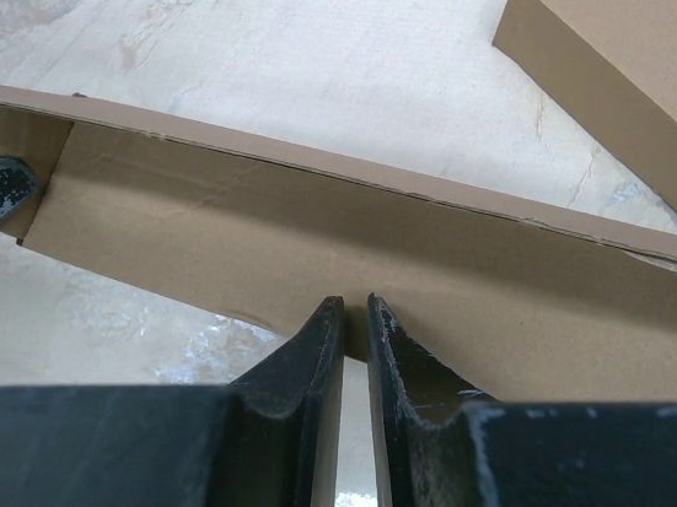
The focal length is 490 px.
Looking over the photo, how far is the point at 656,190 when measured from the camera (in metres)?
0.312

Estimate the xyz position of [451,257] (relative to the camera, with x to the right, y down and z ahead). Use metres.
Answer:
(0.036, 0.001, 0.151)

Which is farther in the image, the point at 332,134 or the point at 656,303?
the point at 332,134

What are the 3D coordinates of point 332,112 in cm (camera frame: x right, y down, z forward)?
(-0.4, -10.7, 36.5)

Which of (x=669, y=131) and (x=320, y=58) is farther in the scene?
(x=320, y=58)

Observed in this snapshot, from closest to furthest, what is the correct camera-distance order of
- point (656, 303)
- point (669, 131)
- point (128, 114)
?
point (656, 303)
point (128, 114)
point (669, 131)

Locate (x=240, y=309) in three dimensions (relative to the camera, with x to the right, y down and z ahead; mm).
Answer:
(-32, 18, 160)

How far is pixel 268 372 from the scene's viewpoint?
0.088m

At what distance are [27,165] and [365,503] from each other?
26.6cm

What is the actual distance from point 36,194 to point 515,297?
0.168 m

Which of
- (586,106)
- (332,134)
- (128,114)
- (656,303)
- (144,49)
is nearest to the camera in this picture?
(656,303)

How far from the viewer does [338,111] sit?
36.4cm

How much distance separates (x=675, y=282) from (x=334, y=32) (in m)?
0.320

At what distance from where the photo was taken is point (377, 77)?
1.196ft

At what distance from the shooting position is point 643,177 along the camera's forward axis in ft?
1.031

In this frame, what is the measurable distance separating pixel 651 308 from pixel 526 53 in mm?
255

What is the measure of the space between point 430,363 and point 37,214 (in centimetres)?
15.7

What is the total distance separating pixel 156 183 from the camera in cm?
17.2

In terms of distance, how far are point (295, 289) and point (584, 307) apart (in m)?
0.089

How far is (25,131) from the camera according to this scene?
0.541 feet

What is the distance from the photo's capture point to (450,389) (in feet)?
0.257

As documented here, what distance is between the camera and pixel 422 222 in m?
0.155

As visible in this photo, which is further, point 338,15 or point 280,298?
point 338,15
